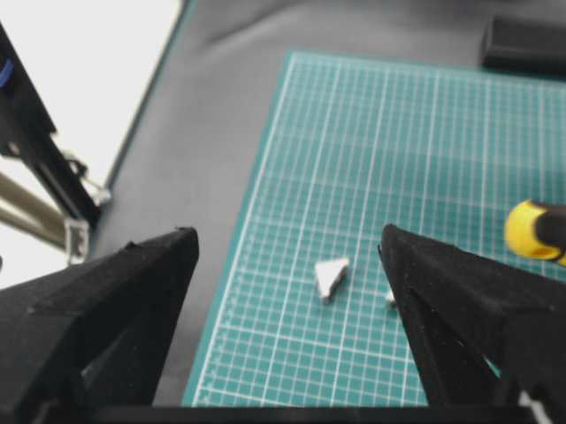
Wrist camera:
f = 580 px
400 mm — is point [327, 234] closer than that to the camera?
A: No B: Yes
A
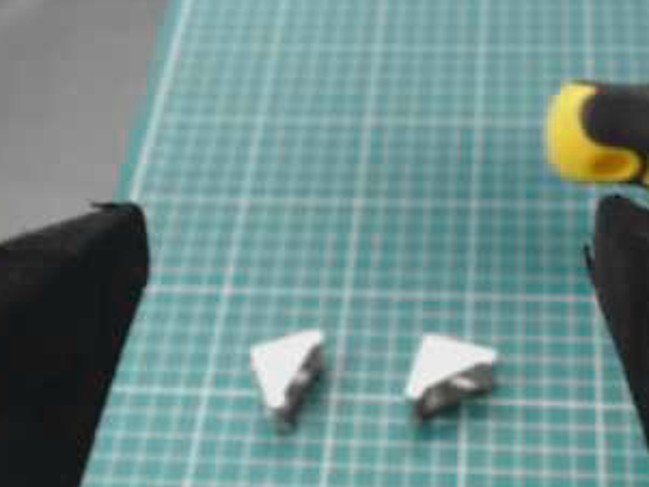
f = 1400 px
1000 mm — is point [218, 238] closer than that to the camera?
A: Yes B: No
A
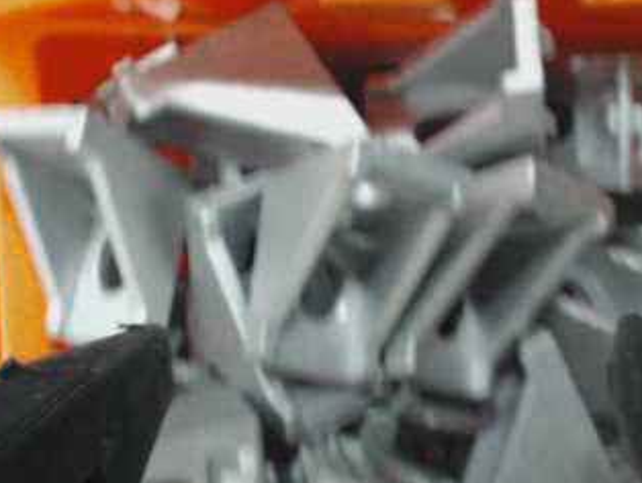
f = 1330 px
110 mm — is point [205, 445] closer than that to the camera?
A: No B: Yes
A
